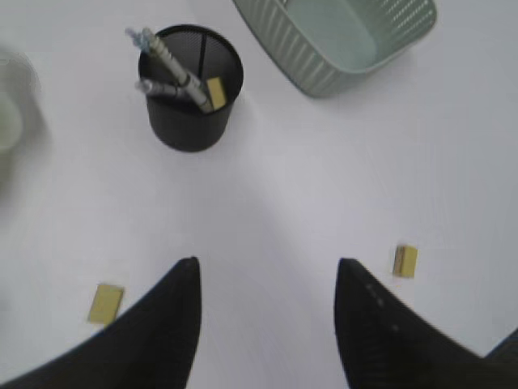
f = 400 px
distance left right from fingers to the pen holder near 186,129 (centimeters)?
6.6 to the left

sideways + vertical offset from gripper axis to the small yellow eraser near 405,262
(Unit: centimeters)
14.8 to the right, then 15.5 down

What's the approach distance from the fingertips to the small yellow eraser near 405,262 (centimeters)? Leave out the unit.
25.5

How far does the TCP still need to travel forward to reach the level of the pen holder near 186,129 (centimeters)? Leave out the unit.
23.4

